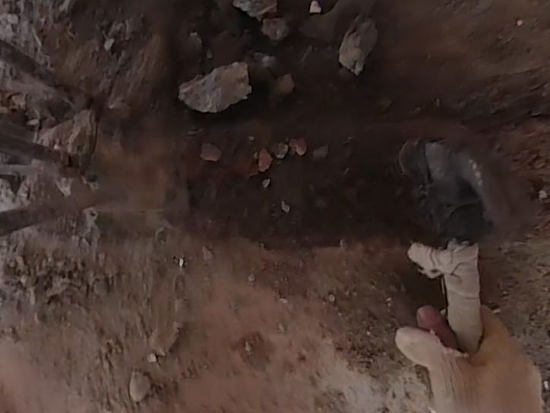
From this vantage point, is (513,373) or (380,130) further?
(380,130)

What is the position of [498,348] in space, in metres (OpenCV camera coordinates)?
(0.176, 0.112, 0.340)

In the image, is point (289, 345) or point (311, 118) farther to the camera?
point (311, 118)

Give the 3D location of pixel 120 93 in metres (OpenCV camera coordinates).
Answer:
(-0.163, -0.120, 0.457)

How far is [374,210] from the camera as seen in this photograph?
1.422 ft

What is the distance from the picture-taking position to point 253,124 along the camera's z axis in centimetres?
45.8

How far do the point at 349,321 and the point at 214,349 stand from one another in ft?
0.436

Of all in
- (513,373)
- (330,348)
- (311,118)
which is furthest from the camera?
(311,118)

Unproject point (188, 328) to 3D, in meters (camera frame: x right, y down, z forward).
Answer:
(-0.084, 0.119, 0.422)

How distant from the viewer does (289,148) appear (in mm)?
444

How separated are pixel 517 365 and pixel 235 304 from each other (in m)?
0.243

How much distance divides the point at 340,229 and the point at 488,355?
0.166 metres

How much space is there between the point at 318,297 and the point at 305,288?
0.051 ft

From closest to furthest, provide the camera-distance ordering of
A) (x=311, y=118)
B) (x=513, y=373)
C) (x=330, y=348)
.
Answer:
(x=513, y=373), (x=330, y=348), (x=311, y=118)

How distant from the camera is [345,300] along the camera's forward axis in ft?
1.368

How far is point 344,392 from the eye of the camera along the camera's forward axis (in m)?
0.412

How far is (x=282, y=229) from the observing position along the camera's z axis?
430 millimetres

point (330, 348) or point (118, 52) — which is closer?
point (330, 348)

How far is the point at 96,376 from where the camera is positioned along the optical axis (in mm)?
426

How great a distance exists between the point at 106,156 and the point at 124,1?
0.667 ft

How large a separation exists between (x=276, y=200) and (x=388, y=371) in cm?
19.6

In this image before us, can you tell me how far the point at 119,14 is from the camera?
46.6 centimetres

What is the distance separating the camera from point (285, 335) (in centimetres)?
41.9
